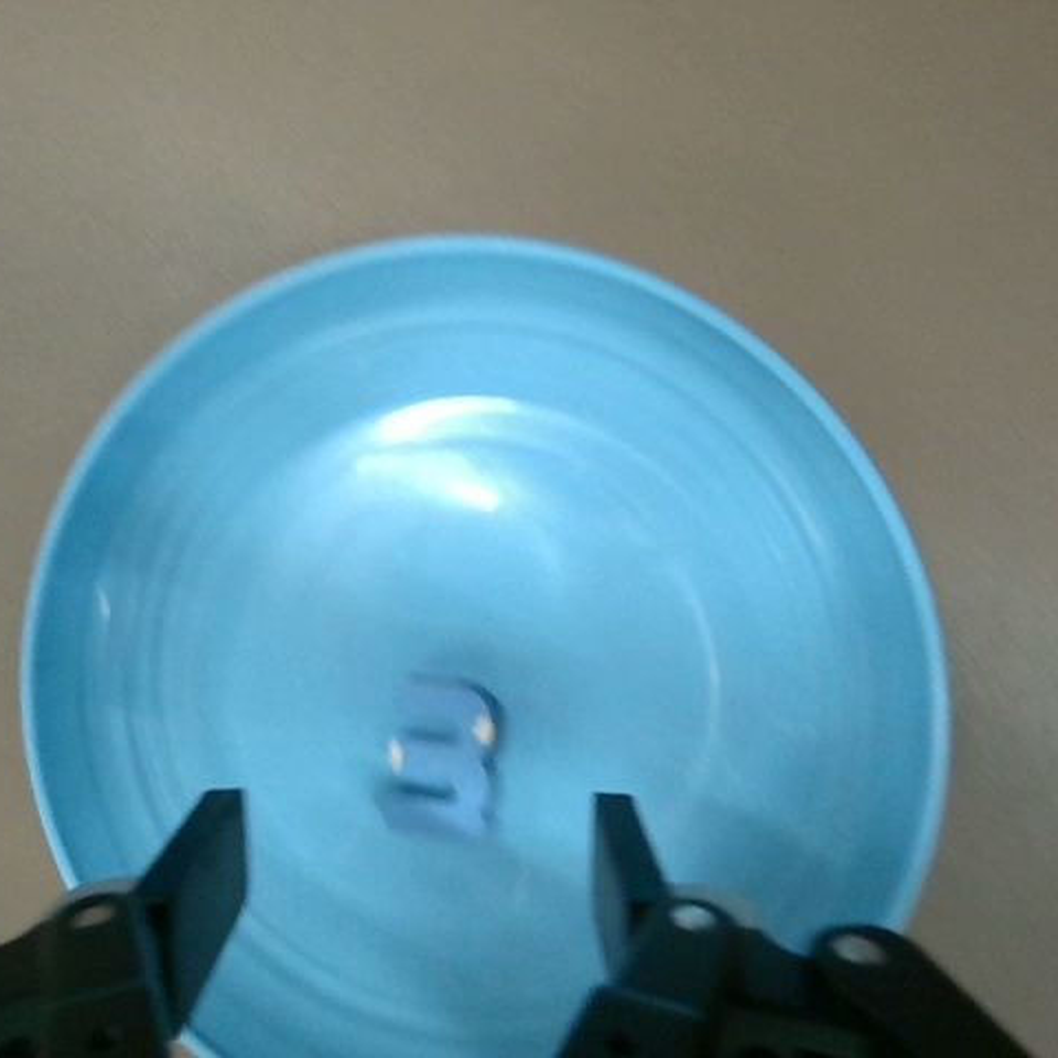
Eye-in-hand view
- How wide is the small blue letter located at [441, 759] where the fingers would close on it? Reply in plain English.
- It measures about 0.024 m.
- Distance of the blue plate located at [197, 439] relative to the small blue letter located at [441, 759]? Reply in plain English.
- 0.093 m or so.
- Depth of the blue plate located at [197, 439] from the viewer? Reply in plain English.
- It's roughly 0.197 m from the lens.
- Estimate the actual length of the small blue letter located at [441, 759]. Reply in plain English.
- My estimate is 0.035 m.
